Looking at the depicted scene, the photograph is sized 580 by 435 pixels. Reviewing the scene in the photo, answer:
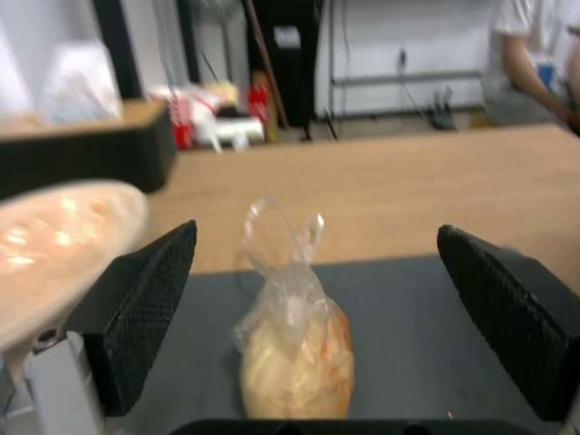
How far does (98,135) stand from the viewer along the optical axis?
0.368m

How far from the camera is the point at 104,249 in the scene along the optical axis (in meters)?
0.249

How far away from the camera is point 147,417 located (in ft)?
0.675

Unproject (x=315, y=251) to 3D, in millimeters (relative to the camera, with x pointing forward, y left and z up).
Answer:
(319, -26, -28)

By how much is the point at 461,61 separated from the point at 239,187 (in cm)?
256.5

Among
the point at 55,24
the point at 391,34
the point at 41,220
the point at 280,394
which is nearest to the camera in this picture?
the point at 280,394

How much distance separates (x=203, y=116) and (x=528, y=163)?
0.792 metres

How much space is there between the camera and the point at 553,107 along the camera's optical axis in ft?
4.006

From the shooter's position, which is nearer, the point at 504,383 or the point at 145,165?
the point at 504,383

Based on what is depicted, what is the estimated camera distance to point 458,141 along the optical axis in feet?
1.599

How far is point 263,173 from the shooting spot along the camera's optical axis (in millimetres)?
441

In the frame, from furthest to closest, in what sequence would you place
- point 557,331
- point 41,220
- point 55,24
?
point 55,24 → point 41,220 → point 557,331

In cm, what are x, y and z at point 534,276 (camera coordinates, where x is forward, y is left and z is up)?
(8.4, -7.0, -1.3)

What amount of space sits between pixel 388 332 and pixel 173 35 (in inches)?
38.21

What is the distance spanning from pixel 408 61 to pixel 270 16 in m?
1.124

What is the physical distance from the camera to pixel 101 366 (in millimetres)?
70

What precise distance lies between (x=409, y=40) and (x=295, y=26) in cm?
89.0

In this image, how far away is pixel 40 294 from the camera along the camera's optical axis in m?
0.252

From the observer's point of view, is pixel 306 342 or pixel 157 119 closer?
pixel 306 342

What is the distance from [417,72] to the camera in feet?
7.784

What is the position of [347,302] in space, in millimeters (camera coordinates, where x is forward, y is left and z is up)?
(270, -52, -58)

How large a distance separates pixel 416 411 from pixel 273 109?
232.9 centimetres

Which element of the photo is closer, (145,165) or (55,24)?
(145,165)
